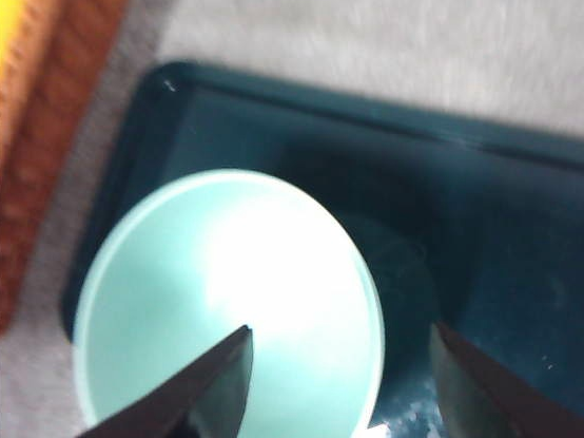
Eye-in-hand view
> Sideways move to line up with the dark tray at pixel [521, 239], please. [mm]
right 72 millimeters
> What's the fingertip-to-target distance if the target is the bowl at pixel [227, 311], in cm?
11.3 centimeters
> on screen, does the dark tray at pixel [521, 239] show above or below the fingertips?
above
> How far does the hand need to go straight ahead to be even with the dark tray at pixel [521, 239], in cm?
7.2 centimeters
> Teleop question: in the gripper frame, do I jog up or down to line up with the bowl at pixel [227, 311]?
down
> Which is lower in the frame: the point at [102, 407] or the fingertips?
the point at [102, 407]
